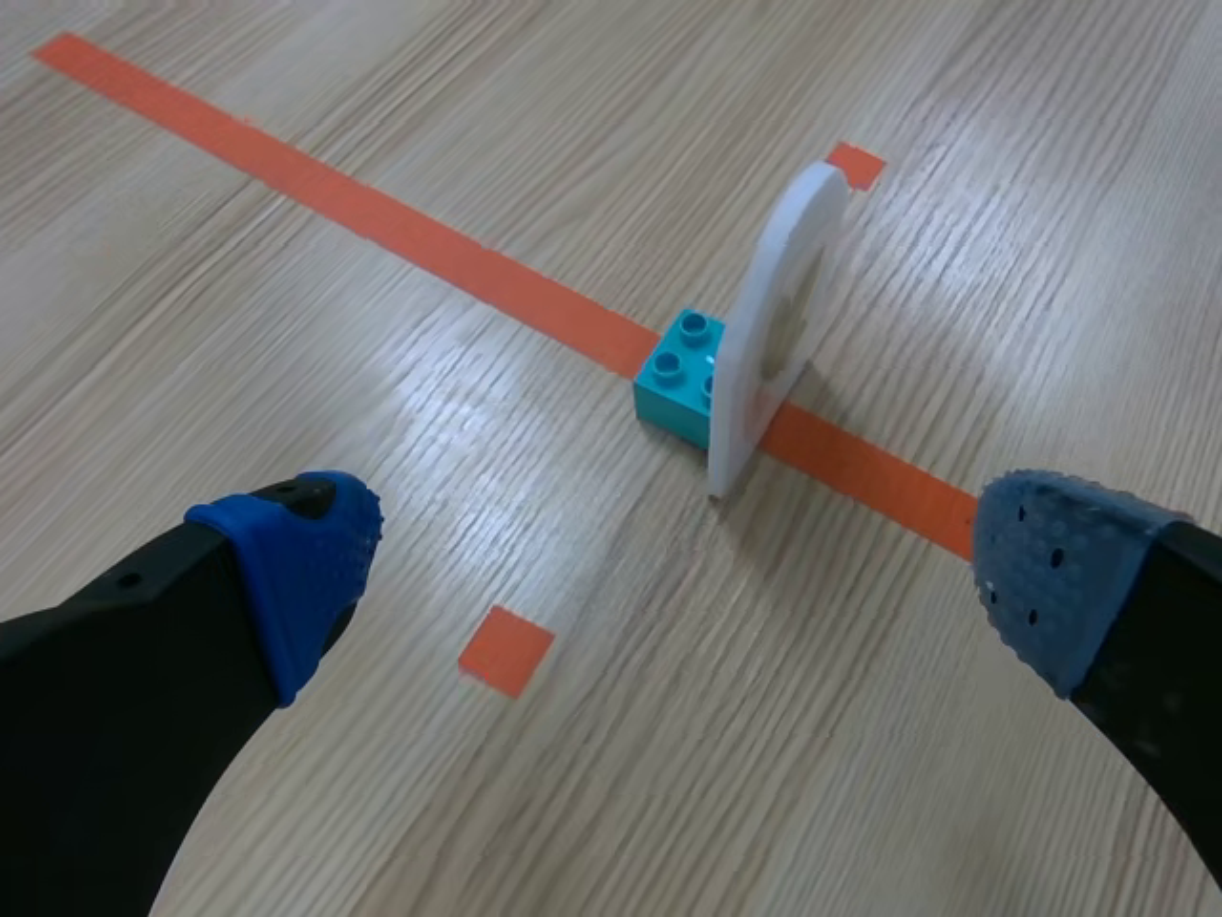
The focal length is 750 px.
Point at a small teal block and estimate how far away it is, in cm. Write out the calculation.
Location: (673, 386)
Edge pixels: (669, 429), (684, 310)
Apparent size = sqrt((684 - 669)^2 + (429 - 310)^2) = 120 px
True size: about 3.5 cm
Distance from the camera = focal length * true size / apparent size = 750 * 3.5 / 120 = 21.9 cm
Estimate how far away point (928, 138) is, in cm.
28.0
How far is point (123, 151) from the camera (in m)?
0.288
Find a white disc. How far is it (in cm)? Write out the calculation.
Location: (766, 348)
Edge pixels: (709, 487), (836, 168)
Apparent size = sqrt((836 - 709)^2 + (487 - 168)^2) = 343 px
True size: about 8.8 cm
Distance from the camera = focal length * true size / apparent size = 750 * 8.8 / 343 = 19.2 cm
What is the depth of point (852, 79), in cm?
29.4
